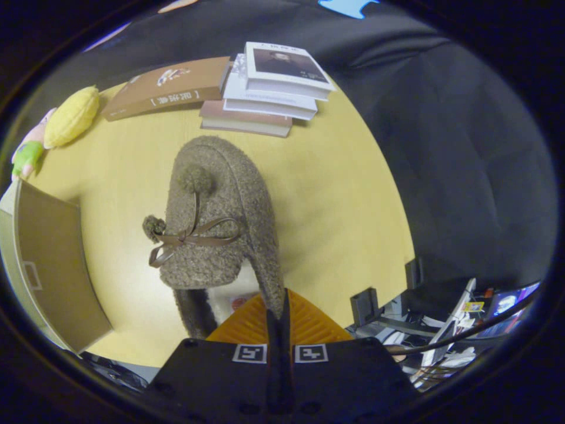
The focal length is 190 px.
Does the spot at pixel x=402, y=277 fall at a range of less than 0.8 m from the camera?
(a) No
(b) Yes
b
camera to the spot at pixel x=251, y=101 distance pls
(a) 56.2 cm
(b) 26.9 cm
b
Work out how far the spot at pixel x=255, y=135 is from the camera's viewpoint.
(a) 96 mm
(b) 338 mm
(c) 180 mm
b
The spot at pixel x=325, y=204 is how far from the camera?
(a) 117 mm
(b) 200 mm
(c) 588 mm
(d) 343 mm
d
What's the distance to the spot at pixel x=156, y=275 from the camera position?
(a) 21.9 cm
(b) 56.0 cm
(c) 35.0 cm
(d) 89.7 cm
a
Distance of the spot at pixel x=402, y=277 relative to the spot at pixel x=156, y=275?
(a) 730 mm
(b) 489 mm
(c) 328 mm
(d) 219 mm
b
